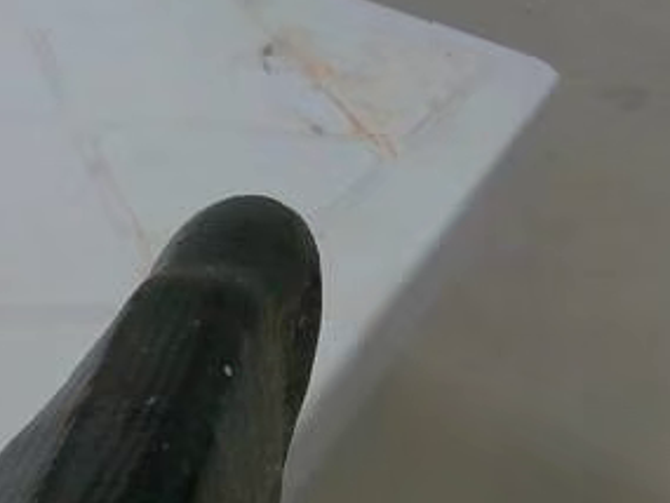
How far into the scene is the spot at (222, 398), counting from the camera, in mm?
Approximately 68mm

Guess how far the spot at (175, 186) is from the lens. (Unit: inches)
Approximately 13.5in

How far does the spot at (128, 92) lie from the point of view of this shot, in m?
Approximately 0.396m

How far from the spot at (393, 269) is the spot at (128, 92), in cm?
Approximately 14.8cm

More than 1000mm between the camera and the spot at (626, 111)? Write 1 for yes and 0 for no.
0

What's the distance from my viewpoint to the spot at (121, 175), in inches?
Approximately 13.5in

